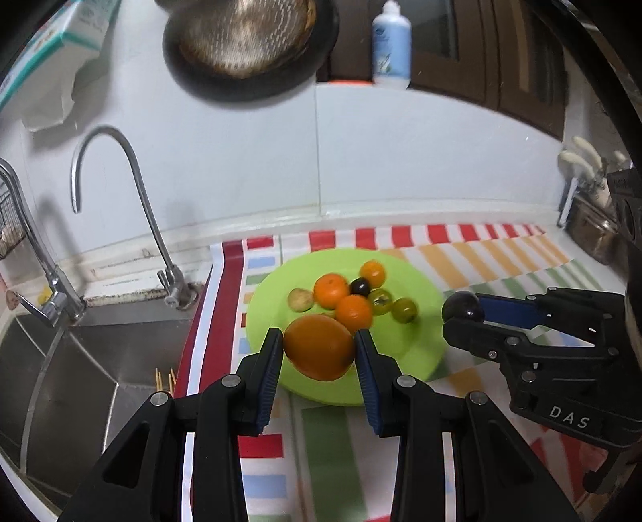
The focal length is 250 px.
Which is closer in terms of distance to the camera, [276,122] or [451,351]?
[451,351]

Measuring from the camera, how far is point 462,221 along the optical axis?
404 millimetres

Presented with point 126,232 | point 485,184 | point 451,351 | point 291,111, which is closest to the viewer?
point 451,351

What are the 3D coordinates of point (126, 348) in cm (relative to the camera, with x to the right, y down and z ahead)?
(-26.6, 10.5, 25.3)

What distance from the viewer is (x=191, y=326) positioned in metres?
0.267

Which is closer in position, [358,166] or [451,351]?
[451,351]

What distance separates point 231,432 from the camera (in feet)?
0.180

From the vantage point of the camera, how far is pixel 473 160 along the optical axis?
348mm

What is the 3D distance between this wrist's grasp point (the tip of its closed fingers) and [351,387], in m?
0.090

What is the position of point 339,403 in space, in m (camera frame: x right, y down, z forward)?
(0.017, 0.103, 0.175)

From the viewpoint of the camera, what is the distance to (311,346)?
0.353 feet

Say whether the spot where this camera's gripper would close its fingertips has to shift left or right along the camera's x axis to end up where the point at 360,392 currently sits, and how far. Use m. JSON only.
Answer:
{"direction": "right", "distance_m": 0.035}

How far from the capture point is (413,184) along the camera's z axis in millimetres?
368

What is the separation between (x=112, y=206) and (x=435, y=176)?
0.550 metres

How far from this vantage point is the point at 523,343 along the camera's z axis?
8.2cm

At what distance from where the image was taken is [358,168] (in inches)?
13.43

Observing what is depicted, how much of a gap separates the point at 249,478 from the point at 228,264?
294 millimetres

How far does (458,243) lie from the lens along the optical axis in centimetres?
38.2

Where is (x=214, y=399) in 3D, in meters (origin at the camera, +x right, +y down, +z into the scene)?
(-0.032, 0.039, 0.064)

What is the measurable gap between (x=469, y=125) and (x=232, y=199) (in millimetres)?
412

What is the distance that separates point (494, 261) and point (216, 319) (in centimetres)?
43.2

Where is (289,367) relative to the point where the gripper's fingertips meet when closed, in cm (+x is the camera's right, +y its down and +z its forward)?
(-2.5, 4.9, 7.6)

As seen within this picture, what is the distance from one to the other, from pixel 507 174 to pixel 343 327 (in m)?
0.513

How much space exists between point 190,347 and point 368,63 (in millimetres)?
479

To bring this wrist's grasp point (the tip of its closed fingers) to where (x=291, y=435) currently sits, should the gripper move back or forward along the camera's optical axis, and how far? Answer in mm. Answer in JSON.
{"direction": "forward", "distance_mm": 38}

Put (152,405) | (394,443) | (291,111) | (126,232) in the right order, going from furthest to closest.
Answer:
(126,232) → (291,111) → (394,443) → (152,405)

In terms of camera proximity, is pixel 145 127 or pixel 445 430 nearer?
pixel 445 430
